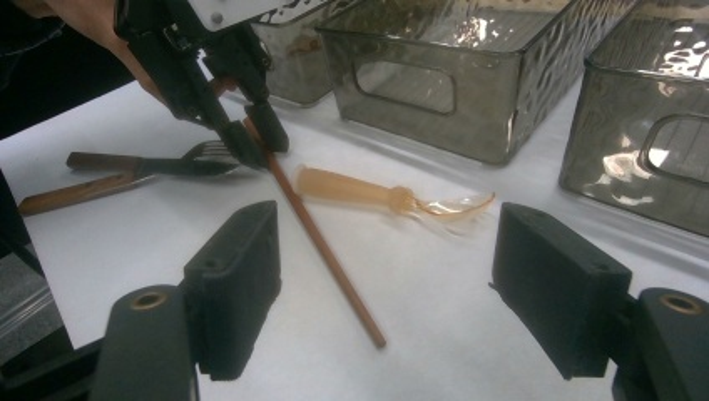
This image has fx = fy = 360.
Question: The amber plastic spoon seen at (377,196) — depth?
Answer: That's 232 millimeters.

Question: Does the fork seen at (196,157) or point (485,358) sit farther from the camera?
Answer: Probably the fork seen at (196,157).

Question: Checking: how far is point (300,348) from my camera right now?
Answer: Roughly 174 millimeters.

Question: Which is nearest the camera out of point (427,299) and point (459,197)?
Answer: point (427,299)

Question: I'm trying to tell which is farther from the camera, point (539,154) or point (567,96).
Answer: It's point (567,96).

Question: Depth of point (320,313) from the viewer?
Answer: It's about 186 millimeters away.

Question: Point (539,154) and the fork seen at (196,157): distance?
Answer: It comes to 253 millimeters.

